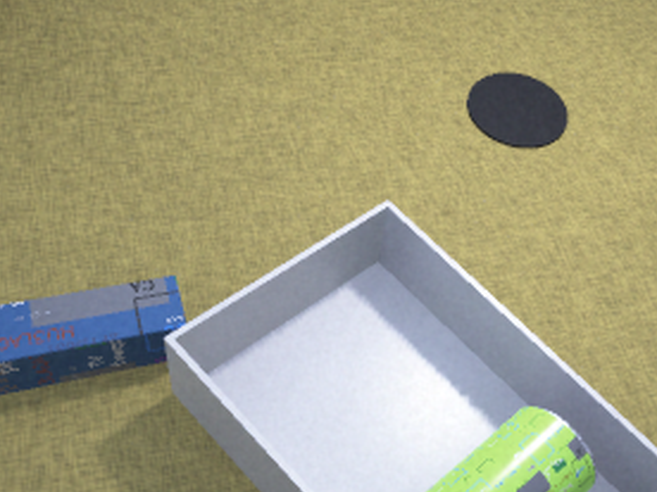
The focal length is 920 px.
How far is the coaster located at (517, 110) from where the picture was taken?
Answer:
35.1 inches
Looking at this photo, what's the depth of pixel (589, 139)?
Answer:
34.7 inches
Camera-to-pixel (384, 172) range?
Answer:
32.9 inches
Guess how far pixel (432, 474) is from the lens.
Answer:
25.9 inches
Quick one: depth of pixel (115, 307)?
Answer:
26.9 inches
